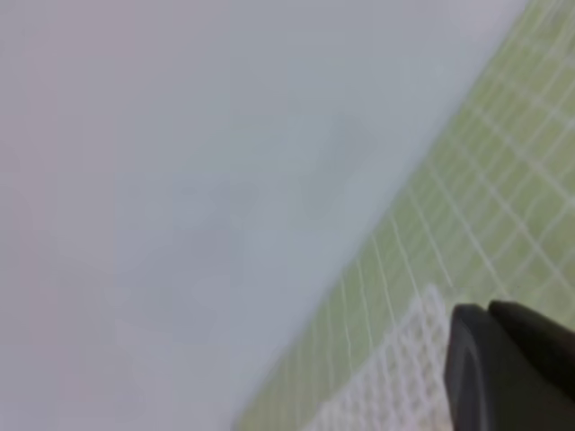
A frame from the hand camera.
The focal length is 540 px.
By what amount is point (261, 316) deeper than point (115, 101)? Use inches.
Point (261, 316) sits deeper in the scene than point (115, 101), by 7.6 inches.
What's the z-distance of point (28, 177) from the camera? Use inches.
The camera depth at point (28, 177) is 30.3 inches.
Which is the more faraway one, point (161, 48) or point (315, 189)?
For point (161, 48) versus point (315, 189), the deeper object is point (315, 189).
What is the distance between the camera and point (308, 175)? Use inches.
From where the picture was taken, point (308, 175) is about 31.0 inches away.
